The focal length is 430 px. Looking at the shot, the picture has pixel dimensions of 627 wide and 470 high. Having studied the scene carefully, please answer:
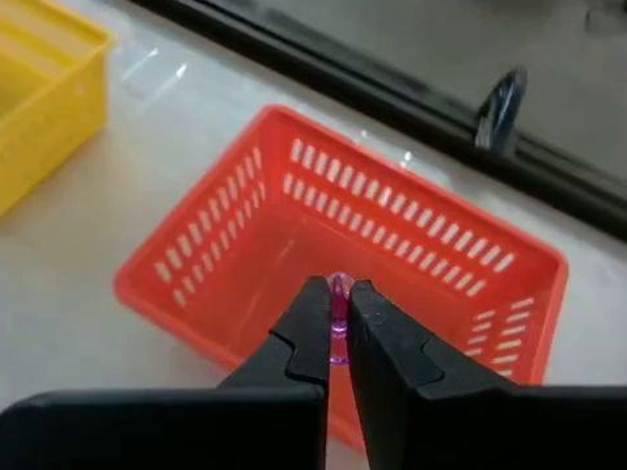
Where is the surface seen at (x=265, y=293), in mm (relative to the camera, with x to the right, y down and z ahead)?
(-24, 29, 212)

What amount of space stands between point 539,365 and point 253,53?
25.1 centimetres

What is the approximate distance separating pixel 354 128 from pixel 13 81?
0.21 meters

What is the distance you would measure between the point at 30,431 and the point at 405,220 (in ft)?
0.62

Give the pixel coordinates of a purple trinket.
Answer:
(337,310)

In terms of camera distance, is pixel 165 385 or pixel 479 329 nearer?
pixel 165 385

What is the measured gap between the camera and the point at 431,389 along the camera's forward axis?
5.9 centimetres

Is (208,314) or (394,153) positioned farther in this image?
(394,153)

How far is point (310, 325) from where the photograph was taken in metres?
0.08

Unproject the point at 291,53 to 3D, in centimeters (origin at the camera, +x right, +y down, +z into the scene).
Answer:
(-1.5, -12.0, 27.9)

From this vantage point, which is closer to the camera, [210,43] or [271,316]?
[271,316]

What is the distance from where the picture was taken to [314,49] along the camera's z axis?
28.6 centimetres

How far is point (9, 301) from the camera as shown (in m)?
0.19

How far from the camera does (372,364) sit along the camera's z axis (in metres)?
0.08

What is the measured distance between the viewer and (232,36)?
28.9 cm

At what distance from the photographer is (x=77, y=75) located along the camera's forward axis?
195mm

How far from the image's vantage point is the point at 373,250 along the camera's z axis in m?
0.23

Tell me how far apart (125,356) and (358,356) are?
141 mm
